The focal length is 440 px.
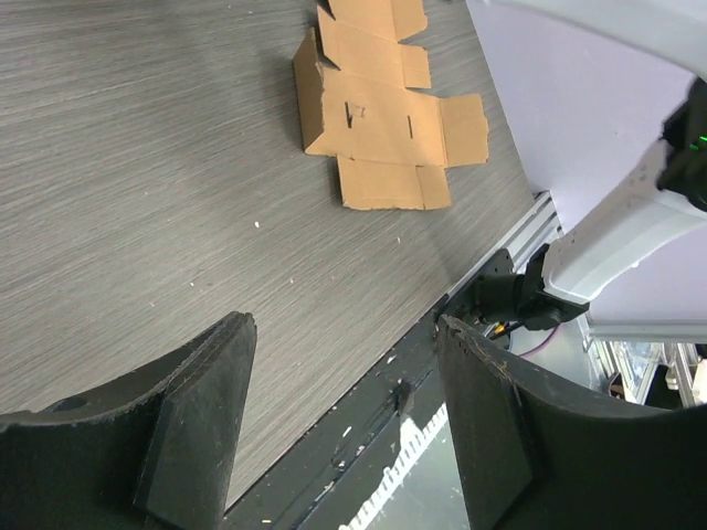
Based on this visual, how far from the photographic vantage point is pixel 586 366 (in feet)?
2.671

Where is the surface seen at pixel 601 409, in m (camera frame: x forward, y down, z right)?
(0.067, 0.022, 0.038)

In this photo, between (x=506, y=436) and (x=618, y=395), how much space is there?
0.970m

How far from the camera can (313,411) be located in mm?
414

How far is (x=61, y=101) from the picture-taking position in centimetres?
30.2

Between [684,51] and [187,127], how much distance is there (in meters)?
0.342

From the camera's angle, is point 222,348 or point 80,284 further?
point 80,284

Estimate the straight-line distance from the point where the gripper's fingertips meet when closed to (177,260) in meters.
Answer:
0.240

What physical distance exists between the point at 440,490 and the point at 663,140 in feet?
1.422

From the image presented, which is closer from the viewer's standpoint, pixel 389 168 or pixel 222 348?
pixel 222 348

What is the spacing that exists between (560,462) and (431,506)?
513 mm

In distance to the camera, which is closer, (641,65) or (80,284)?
(80,284)

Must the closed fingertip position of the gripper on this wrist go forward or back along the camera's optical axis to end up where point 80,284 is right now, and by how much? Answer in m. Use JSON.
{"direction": "forward", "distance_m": 0.149}

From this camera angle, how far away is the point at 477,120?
0.585 metres

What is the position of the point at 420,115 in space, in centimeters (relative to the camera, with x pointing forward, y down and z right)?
(56.4, -19.8, 8.6)

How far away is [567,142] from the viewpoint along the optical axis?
28.57 inches

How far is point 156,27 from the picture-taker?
1.151 ft

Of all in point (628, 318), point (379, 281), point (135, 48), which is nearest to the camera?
point (135, 48)

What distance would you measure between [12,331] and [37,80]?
170 mm

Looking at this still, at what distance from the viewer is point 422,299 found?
534mm

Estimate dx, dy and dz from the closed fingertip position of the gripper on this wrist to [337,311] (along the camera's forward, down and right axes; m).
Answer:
(0.296, 0.027, -0.014)

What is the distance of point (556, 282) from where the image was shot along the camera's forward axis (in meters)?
0.456

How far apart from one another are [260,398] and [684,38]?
0.380m

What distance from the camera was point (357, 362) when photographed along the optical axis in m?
0.456

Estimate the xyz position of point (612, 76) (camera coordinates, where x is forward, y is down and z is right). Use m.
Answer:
(0.634, -0.282, 0.381)

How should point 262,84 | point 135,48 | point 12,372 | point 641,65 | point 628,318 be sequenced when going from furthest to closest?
point 628,318, point 641,65, point 262,84, point 135,48, point 12,372

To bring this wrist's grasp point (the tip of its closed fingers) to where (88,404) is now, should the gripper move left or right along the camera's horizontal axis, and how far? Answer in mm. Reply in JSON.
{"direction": "left", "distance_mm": 40}
